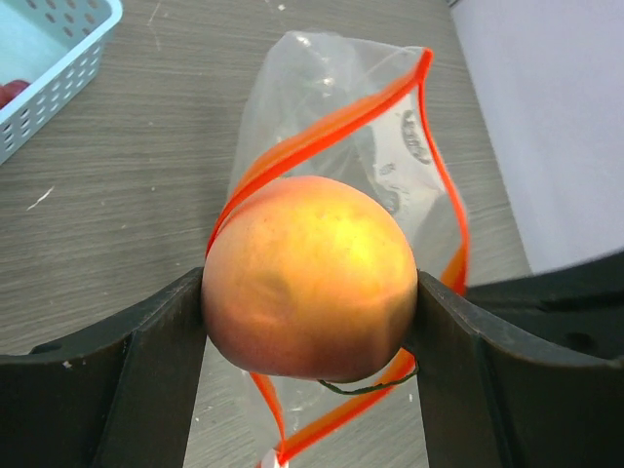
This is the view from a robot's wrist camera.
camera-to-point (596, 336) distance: 114 millimetres
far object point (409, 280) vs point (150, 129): point (150, 129)
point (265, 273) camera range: 109 millimetres
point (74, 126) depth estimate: 314 millimetres
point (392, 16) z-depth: 600 millimetres
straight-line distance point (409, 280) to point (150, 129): 311 millimetres
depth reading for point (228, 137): 392 millimetres
